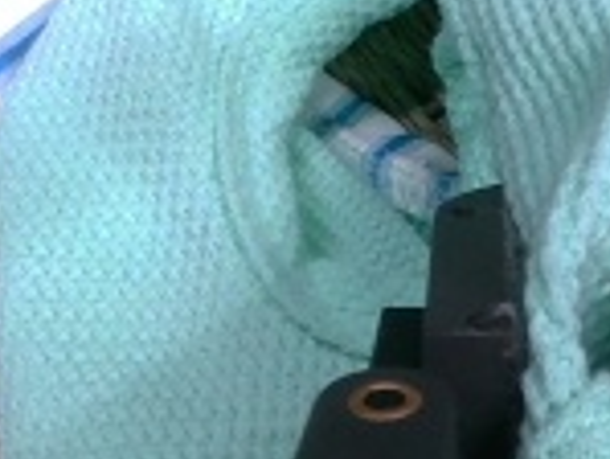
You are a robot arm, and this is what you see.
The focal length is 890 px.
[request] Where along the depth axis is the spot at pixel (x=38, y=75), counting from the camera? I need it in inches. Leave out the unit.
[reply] 6.1
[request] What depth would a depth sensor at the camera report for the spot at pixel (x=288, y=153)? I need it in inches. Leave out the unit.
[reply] 6.1
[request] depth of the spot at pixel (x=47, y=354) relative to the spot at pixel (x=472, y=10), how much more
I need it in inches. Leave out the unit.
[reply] 1.0
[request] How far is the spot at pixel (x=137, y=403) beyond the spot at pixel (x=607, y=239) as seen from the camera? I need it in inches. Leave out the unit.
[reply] 1.9
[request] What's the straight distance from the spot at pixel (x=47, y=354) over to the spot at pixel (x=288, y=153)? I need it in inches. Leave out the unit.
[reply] 1.9
